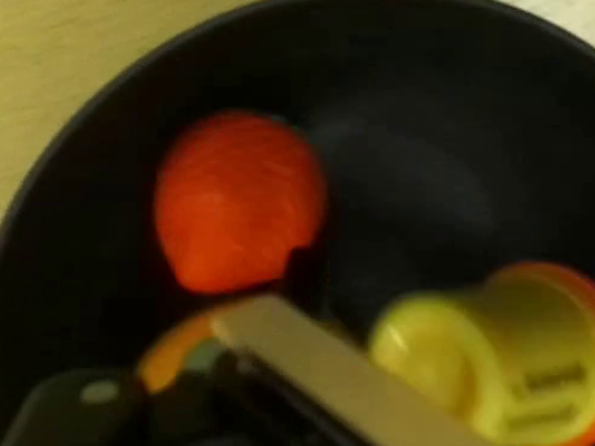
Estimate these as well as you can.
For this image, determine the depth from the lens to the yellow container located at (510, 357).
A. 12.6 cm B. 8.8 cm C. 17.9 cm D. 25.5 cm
C. 17.9 cm
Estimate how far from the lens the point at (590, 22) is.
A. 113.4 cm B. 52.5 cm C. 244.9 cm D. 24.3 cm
D. 24.3 cm
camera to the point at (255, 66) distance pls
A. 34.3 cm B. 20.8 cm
B. 20.8 cm
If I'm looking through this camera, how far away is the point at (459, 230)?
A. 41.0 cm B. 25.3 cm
B. 25.3 cm
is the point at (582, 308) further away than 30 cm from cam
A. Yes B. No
B. No
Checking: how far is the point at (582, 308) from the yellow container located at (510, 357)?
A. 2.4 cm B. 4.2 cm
A. 2.4 cm
